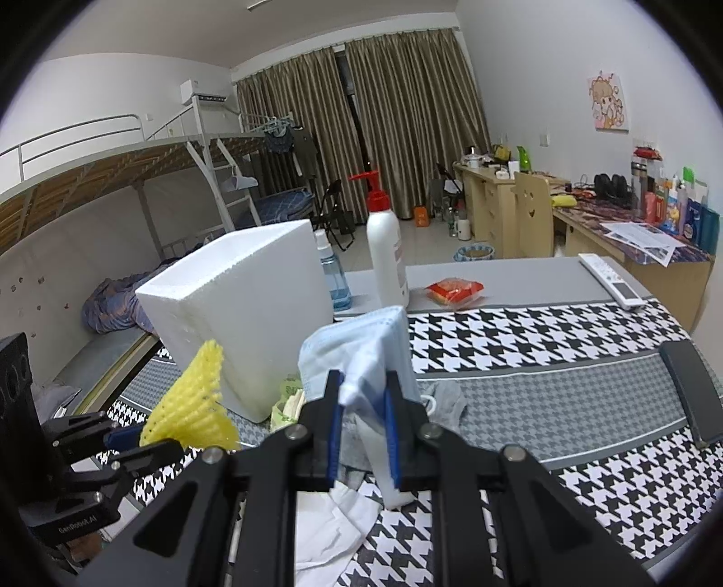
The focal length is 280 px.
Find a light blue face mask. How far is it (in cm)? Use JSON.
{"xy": [370, 345], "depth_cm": 11.9}
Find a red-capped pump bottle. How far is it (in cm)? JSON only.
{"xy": [382, 225], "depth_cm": 33.3}
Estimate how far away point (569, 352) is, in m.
0.26
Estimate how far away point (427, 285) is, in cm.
45.4
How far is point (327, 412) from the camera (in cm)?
8.9
